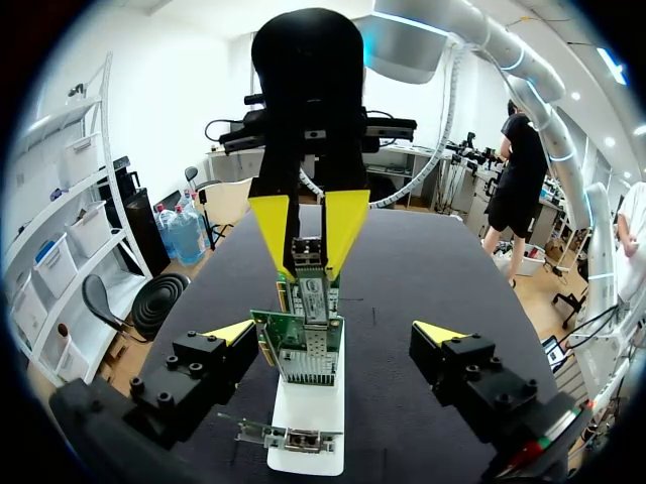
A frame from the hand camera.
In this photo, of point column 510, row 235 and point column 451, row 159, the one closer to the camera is point column 510, row 235.
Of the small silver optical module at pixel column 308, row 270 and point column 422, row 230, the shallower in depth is the small silver optical module at pixel column 308, row 270.
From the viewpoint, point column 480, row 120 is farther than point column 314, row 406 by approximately 169 cm.
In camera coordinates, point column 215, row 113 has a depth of 220 cm.
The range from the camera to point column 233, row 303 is 32 cm.
